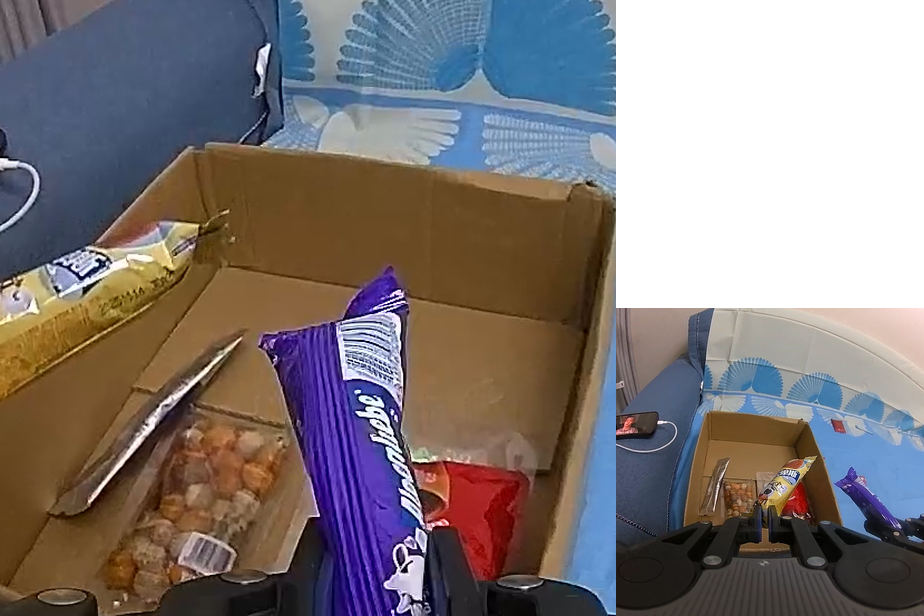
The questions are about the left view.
What's the 3D distance the purple wafer pack at (360, 470) to the point at (482, 183)?
I get 0.383m.

Does the purple wafer pack at (360, 470) appear closer to the camera than the point at (482, 183) in this picture? (Y/N)
Y

Give me the range from the camera to the point at (107, 435).
Roughly 0.494m.

From the camera's point of view, is the point at (16, 464) or the point at (74, 94) farther away?
the point at (74, 94)

Need depth of the point at (142, 328) from the camera.
About 0.527m.

I'd like to know which is nearer the camera: the point at (574, 496) or the point at (609, 264).
the point at (574, 496)

Taking depth into account, what's the distance between the point at (574, 496) and the point at (142, 328)?
~0.309m

